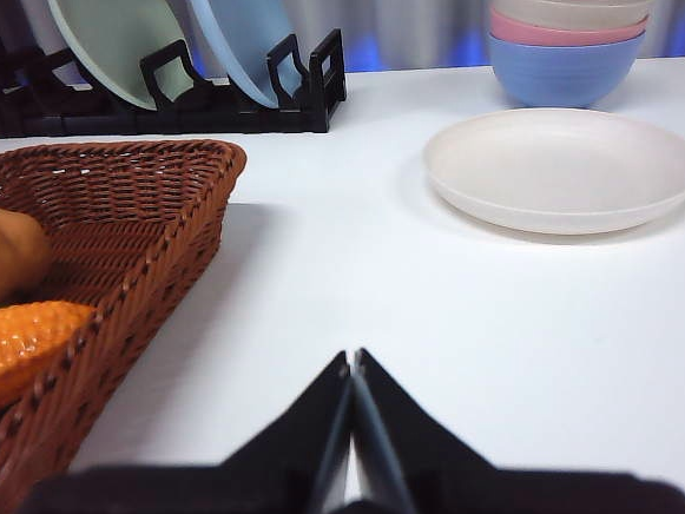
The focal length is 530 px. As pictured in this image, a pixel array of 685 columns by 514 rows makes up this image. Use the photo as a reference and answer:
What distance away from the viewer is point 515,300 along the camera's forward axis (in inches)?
12.60

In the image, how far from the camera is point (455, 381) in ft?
0.890

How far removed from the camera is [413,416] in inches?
3.72

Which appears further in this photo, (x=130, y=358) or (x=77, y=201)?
(x=77, y=201)

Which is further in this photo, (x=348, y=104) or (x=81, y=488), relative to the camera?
(x=348, y=104)

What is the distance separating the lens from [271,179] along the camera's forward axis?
1.653ft

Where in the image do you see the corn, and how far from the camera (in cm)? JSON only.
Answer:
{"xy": [13, 341], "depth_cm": 24.7}

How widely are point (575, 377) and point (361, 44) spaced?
63.3 cm

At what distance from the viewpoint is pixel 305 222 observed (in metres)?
0.428

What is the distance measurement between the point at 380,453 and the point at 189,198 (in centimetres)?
34.6

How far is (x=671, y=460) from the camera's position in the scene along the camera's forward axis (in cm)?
22.3

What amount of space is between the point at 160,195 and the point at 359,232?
0.502ft

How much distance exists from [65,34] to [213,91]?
192 millimetres

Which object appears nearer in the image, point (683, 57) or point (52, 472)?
point (52, 472)

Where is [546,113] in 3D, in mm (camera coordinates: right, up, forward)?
(191, 135, 498)

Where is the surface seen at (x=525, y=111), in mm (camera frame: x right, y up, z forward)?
(173, 138, 502)

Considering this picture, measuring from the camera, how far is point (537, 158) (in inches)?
18.50

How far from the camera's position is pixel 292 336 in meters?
0.314
